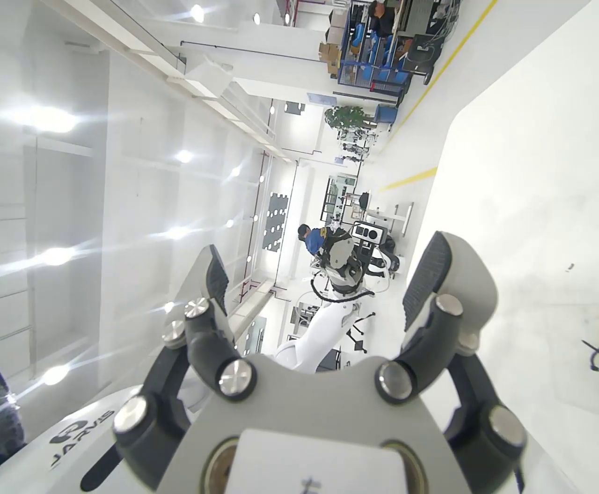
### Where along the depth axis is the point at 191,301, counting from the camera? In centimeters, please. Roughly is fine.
8 cm

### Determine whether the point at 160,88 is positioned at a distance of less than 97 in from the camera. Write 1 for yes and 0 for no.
0

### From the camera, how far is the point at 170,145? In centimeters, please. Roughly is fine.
447 cm

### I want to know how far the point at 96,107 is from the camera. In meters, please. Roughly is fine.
3.29 m

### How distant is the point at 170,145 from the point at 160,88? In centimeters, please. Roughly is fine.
103 cm

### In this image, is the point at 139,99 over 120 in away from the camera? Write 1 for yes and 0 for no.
1

